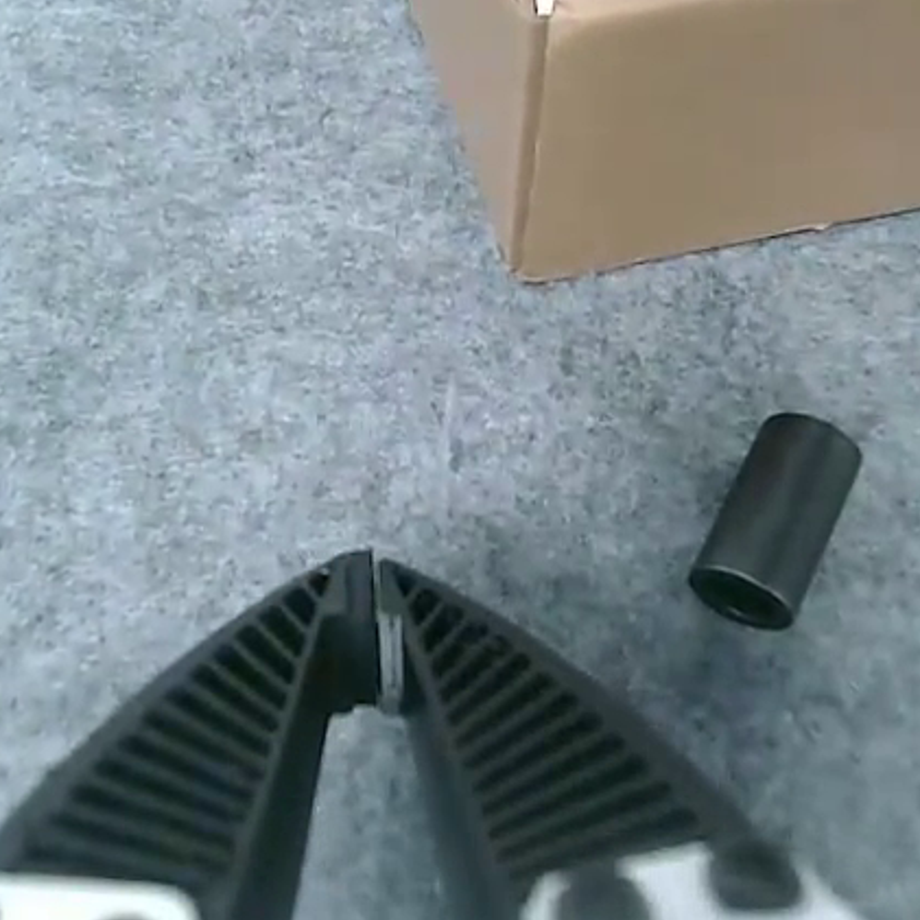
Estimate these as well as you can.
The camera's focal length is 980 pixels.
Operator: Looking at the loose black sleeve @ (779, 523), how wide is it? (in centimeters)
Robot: Approximately 1.8 cm.
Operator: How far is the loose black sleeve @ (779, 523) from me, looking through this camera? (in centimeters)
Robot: Approximately 16.3 cm.
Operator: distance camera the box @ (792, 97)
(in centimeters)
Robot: Approximately 17.2 cm.
